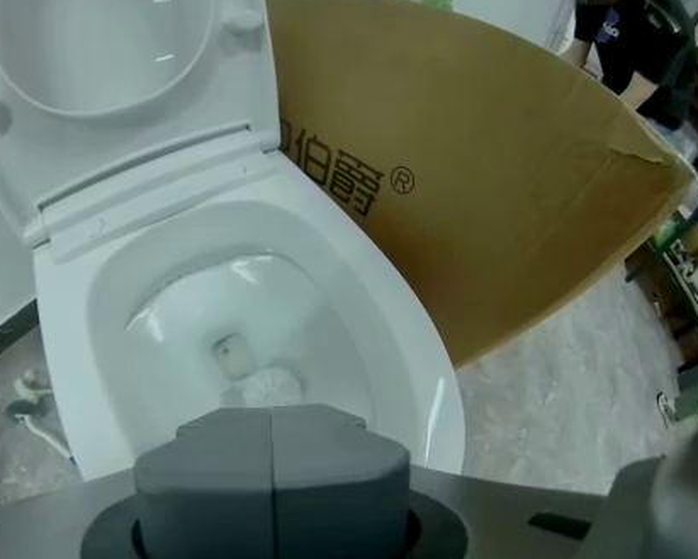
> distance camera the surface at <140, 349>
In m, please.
Somewhere near 0.253 metres.
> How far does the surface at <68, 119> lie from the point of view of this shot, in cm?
Maybe 14.7 centimetres.
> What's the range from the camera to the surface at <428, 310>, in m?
Approximately 0.396 metres.
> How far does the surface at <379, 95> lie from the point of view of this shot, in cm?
Its depth is about 28.5 centimetres.
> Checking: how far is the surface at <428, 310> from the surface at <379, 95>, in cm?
Best guess: 29.0 centimetres.
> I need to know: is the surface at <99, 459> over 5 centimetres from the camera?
yep
